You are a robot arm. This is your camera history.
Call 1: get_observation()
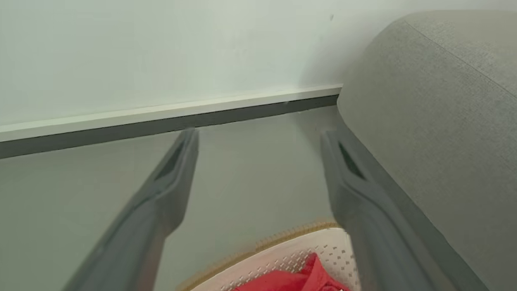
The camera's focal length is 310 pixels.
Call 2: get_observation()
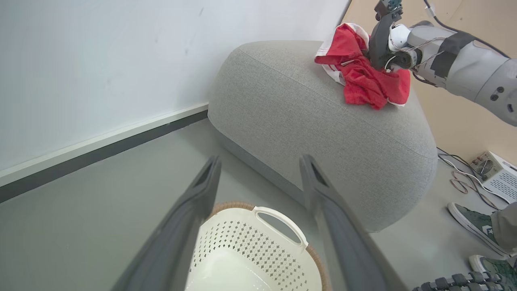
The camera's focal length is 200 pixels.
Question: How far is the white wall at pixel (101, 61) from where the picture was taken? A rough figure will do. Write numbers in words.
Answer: fourteen inches

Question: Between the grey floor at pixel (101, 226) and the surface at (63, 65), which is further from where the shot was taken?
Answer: the grey floor at pixel (101, 226)

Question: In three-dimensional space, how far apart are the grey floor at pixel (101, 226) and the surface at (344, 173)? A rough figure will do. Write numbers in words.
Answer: twenty inches

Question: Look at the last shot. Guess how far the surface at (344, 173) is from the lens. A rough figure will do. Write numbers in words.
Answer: sixteen inches

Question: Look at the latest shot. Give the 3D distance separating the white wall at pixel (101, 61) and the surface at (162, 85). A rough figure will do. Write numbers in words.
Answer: six inches

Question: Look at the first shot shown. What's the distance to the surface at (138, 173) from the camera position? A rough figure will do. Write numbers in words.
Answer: twenty-two inches

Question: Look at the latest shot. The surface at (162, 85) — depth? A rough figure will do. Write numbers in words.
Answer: twenty inches

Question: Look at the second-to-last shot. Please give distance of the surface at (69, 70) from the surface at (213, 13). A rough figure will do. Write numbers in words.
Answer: nine inches

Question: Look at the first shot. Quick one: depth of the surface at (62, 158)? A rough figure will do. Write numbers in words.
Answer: twenty-one inches

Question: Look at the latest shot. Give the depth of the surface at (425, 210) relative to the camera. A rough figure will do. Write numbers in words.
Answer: thirty-one inches

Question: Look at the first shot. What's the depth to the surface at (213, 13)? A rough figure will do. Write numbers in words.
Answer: nineteen inches

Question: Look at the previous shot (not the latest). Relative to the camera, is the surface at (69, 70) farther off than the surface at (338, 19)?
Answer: no

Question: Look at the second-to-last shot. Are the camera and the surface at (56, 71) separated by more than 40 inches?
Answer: no

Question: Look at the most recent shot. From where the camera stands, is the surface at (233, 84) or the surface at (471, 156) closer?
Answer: the surface at (233, 84)

